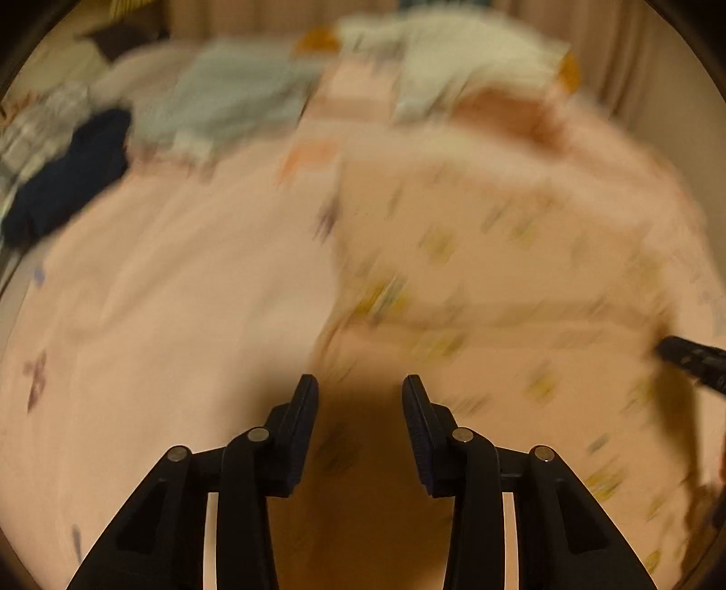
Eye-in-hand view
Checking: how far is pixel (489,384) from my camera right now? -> 121 millimeters
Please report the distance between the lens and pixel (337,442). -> 111 millimeters
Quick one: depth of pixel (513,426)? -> 111 millimeters
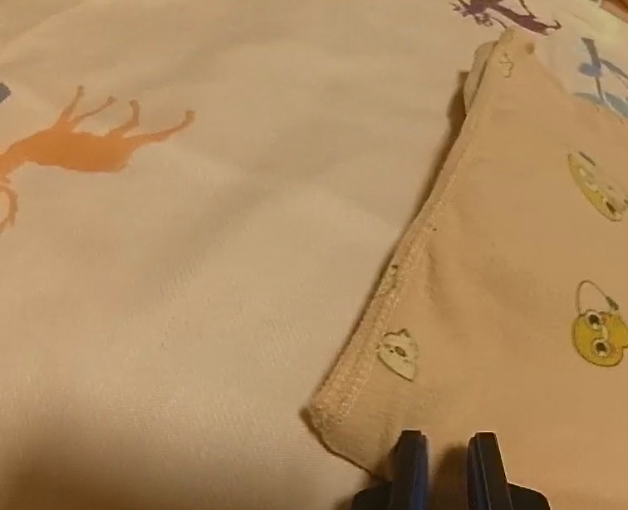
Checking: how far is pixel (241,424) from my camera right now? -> 111 millimeters
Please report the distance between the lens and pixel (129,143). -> 161 millimeters
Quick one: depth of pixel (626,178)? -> 199 millimeters
